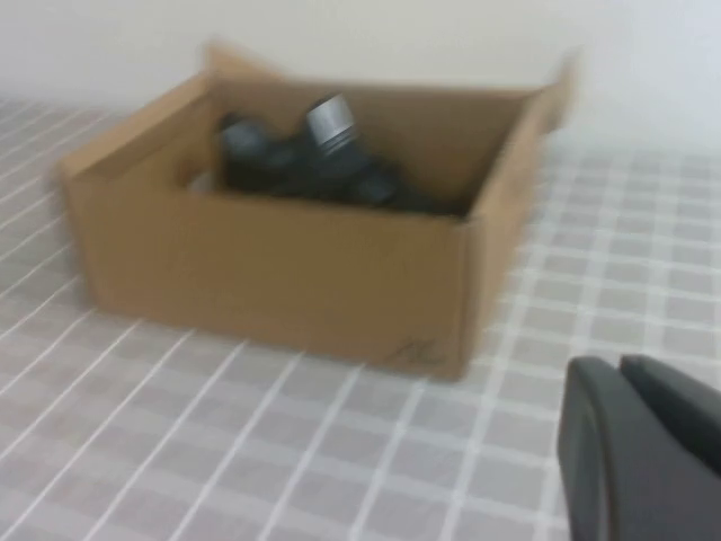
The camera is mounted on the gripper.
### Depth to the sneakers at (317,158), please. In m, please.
around 0.567m

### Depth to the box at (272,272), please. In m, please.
around 0.475m

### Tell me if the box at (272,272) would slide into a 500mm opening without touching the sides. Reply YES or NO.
YES

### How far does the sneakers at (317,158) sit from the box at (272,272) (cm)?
around 13.6cm

